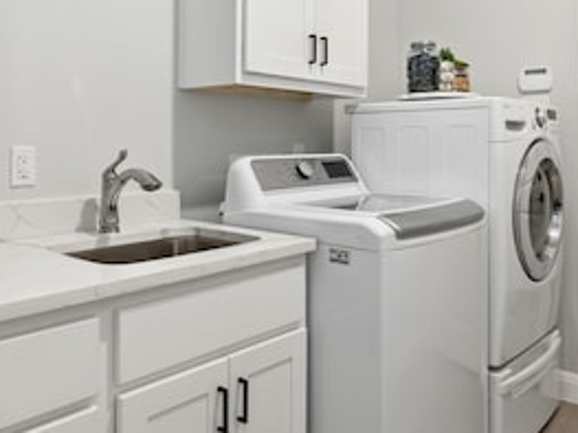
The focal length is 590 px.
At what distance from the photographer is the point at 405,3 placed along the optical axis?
2.99 meters

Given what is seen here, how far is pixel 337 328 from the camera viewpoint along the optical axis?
163 cm

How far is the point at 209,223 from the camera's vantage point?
203 cm

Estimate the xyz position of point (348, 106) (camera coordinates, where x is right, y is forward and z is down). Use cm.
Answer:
(26, 258, -50)

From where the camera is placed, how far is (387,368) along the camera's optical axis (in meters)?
1.56

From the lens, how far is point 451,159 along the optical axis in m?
2.08

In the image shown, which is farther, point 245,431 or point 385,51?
point 385,51

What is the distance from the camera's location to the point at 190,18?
1.92m

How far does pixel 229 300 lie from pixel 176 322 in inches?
6.1

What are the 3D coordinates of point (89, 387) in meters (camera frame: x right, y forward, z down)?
(-0.38, 1.16, 0.31)

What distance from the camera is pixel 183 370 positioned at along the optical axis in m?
1.34

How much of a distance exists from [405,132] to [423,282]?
75 cm

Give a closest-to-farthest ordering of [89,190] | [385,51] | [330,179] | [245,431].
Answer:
[245,431] → [89,190] → [330,179] → [385,51]

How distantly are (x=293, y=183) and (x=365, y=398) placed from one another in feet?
2.45

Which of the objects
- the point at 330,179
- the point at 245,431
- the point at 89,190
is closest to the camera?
the point at 245,431

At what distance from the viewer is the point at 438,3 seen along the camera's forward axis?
112 inches

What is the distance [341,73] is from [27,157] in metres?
1.16

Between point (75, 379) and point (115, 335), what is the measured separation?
4.2 inches

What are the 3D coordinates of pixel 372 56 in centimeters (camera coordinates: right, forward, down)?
(42, 286, -81)

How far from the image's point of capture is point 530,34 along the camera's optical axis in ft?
8.42

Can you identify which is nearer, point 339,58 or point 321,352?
point 321,352

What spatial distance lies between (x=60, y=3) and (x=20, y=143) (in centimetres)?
42
